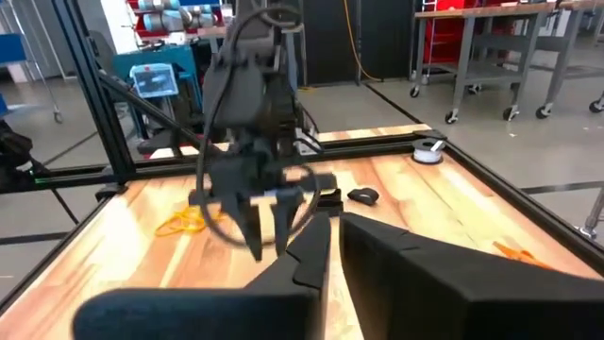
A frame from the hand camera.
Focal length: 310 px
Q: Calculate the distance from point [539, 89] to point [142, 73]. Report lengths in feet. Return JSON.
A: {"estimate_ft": 13.8}
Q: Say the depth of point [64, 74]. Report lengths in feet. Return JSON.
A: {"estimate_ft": 15.6}
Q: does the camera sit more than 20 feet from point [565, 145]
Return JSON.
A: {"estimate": false}
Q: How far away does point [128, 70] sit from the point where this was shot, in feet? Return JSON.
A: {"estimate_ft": 7.7}
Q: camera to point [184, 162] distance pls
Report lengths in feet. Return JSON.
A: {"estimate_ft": 2.3}
